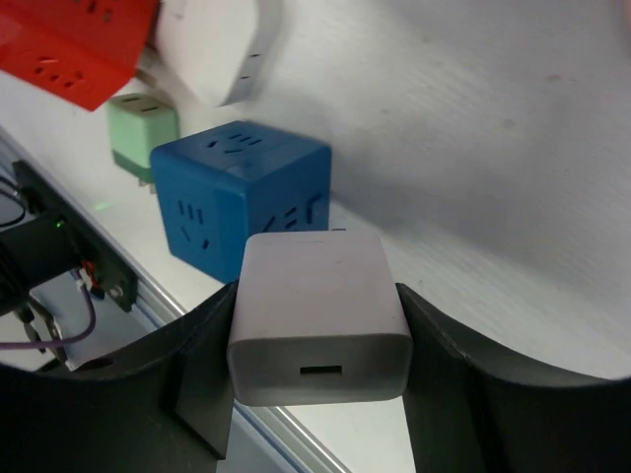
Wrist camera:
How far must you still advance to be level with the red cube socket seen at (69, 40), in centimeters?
Approx. 9.1cm
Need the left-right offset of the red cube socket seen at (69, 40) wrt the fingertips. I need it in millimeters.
Left by 108mm
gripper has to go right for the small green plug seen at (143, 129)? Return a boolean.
False
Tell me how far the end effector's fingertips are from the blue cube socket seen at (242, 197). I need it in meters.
Approx. 0.045m
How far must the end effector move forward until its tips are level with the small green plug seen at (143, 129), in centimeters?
Approx. 11.1cm
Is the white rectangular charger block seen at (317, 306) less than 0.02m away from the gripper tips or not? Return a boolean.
False
